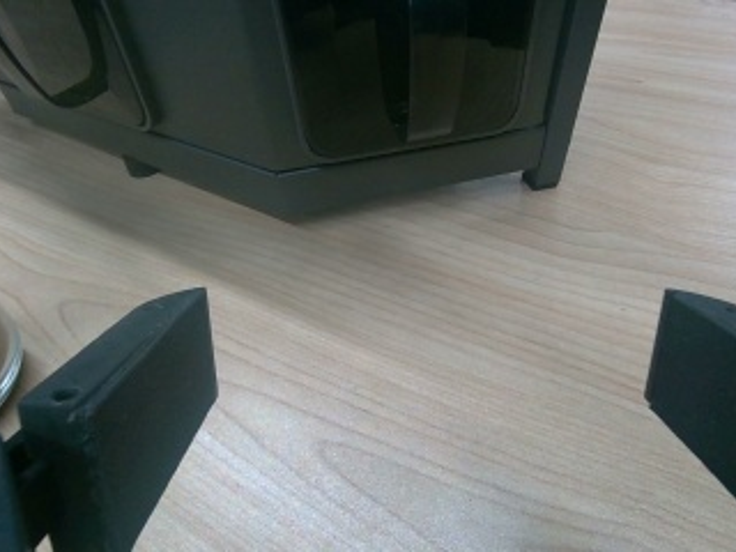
1. Say which is more distant from the camera: pixel column 28, row 304 or pixel column 212, row 516.
Pixel column 28, row 304.
2. From the camera, how far is pixel column 139, row 104, in millimeters? No need to be exact.
155 millimeters.
3. For pixel column 507, row 146 and pixel column 645, row 304, which is farther from the camera?
Pixel column 507, row 146.
4. Tell me the distance between the camera and pixel column 297, row 129. Measure in millimeters. No need to be exact.
132 millimeters.
5. From this vantage point, how far off is pixel column 461, row 159, in millimeters? No need to be exact.
154 millimeters.
